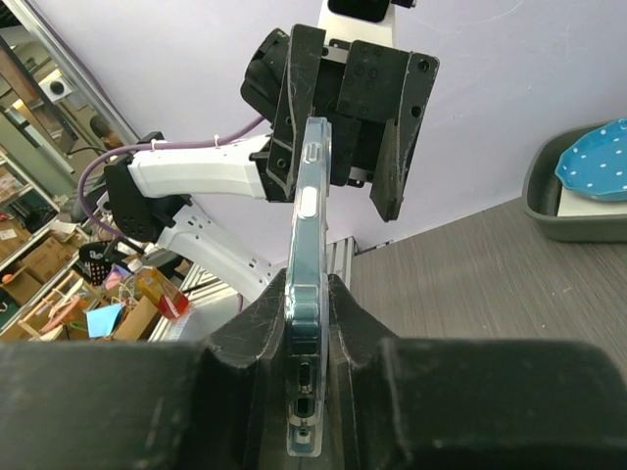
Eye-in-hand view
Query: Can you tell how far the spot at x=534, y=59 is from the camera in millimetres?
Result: It's roughly 636 millimetres from the lens.
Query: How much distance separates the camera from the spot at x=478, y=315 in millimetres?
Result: 554 millimetres or so.
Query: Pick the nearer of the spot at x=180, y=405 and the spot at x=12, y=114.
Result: Closer: the spot at x=180, y=405
